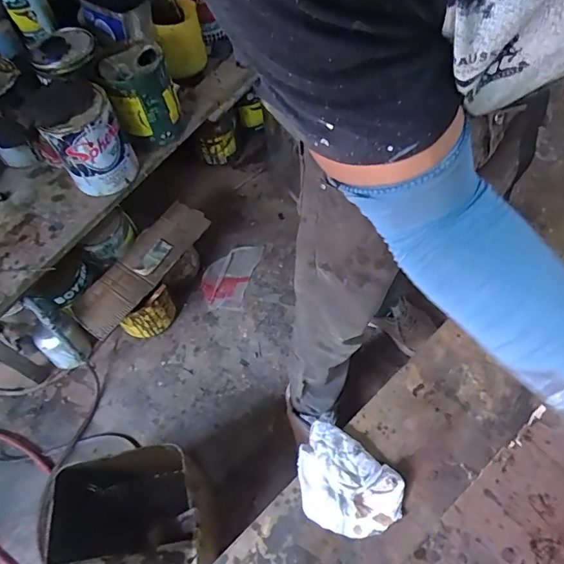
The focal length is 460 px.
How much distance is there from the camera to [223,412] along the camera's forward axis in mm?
1181

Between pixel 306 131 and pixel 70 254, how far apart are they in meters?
1.04

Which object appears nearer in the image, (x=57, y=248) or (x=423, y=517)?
(x=423, y=517)

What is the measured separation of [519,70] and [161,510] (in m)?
1.14

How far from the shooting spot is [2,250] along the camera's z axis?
105.1 cm

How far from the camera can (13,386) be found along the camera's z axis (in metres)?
1.27

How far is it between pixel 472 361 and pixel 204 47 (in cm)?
118.5

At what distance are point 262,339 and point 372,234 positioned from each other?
0.73 metres

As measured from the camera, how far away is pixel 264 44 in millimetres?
215

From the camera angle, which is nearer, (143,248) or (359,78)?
(359,78)

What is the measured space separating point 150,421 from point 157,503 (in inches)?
8.03

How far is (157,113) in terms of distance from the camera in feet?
3.71

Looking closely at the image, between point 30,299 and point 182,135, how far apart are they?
1.853 ft

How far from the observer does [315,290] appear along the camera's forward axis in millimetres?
720

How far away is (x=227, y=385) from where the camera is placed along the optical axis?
1221 millimetres

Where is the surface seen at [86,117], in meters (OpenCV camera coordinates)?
(-0.427, -0.358, 0.994)

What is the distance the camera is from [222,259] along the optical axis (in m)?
1.42

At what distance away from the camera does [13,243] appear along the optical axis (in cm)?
106.9

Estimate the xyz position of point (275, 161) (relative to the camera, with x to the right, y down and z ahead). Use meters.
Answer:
(-0.021, -0.417, 1.581)

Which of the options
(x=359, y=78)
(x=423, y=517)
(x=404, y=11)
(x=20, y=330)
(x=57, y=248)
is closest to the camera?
(x=404, y=11)

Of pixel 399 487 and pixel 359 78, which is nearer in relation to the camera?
pixel 359 78

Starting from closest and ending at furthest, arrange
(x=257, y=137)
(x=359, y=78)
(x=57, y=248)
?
(x=359, y=78) → (x=57, y=248) → (x=257, y=137)

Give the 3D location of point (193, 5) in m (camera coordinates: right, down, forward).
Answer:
(-0.260, -0.809, 1.332)
